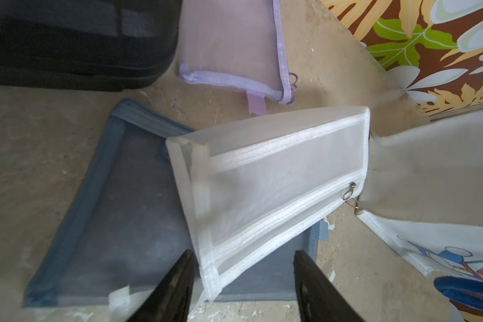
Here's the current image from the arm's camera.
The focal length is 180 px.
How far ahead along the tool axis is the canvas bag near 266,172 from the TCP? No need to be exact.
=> 5 cm
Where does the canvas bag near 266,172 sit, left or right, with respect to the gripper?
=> right
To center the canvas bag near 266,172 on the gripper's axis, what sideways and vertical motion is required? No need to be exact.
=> 2 cm right; 2 cm up
